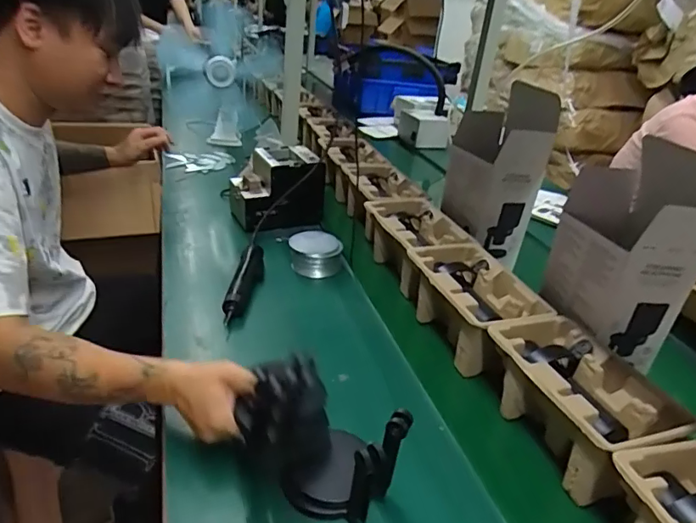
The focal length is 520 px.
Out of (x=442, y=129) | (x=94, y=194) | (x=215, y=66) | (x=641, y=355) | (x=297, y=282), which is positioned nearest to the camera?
(x=641, y=355)

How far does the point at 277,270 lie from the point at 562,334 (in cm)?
50.1

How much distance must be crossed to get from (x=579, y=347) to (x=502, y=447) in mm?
166

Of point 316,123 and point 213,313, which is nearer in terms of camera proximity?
point 213,313

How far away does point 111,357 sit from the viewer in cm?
61.0

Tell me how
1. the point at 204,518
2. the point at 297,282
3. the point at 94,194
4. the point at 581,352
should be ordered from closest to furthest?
the point at 204,518
the point at 581,352
the point at 297,282
the point at 94,194

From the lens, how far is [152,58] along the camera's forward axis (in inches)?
88.49

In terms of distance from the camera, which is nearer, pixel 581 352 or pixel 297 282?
pixel 581 352

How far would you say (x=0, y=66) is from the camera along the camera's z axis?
0.746 m

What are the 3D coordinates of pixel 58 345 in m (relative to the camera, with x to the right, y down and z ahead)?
(-0.337, 0.098, 0.604)

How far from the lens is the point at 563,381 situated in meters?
0.620

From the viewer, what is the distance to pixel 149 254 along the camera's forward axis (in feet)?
3.984

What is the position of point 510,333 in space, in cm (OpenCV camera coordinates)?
(22.3, 9.8, 71.3)

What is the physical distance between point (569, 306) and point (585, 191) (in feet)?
0.580

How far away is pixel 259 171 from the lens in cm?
114.3

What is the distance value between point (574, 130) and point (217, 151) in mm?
1416

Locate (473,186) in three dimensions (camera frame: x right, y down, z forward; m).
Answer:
(0.243, -0.146, 1.011)

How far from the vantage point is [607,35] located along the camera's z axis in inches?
80.05

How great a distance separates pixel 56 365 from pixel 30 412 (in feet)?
1.017

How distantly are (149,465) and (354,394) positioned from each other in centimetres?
35.8

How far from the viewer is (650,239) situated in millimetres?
663

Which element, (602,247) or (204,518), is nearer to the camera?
(204,518)

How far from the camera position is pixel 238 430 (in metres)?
0.572
